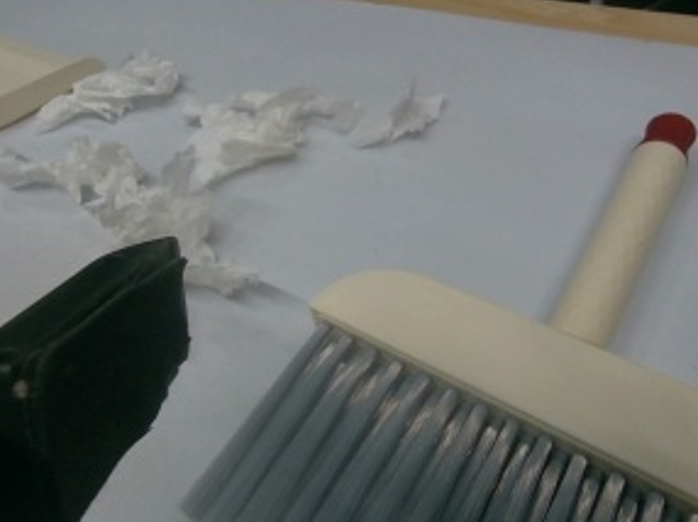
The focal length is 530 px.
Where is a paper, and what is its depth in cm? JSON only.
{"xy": [103, 93], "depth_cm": 33.1}
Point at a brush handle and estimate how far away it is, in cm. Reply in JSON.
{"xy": [586, 318], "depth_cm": 18.9}
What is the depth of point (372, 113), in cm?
30.3
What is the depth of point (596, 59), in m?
0.329
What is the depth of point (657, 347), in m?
0.179
